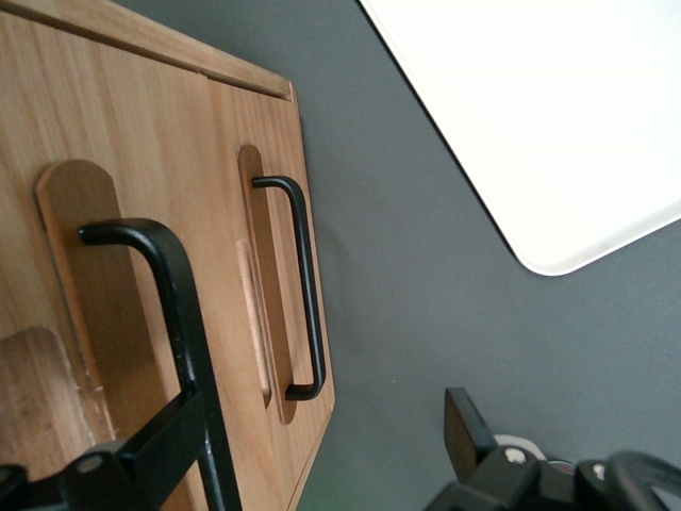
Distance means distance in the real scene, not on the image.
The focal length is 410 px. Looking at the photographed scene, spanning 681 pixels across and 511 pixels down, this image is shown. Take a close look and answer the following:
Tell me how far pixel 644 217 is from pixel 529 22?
190 millimetres

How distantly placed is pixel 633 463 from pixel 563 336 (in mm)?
336

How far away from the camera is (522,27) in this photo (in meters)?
0.329

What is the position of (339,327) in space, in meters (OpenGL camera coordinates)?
(-0.006, -0.077, -0.446)

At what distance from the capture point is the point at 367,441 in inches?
18.83

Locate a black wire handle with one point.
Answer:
(176,319)

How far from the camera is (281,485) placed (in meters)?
0.305

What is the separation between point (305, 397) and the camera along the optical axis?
1.020 ft

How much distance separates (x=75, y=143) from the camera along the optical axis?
14.4 cm

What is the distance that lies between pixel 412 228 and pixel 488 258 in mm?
78

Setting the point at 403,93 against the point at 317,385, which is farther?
the point at 403,93

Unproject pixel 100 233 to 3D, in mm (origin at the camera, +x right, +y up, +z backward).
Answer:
(-83, 8, -139)

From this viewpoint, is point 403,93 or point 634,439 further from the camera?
point 634,439

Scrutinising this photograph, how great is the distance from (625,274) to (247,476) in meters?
0.354

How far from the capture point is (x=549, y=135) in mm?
347

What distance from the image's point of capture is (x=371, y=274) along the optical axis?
42.0 cm

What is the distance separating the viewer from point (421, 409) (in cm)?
45.1

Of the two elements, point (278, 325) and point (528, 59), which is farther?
point (528, 59)
